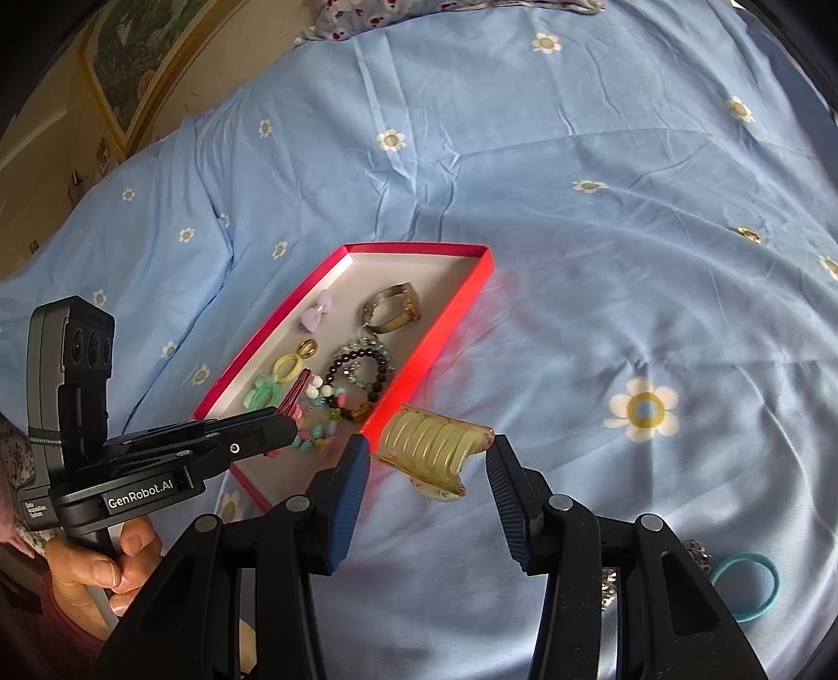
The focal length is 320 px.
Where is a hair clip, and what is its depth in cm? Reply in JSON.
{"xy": [309, 322], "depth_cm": 32.7}
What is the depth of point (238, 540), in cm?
6.2
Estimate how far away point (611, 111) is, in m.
0.304
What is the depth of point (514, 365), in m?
0.216
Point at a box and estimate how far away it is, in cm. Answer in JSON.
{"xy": [446, 274], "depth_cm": 31.5}
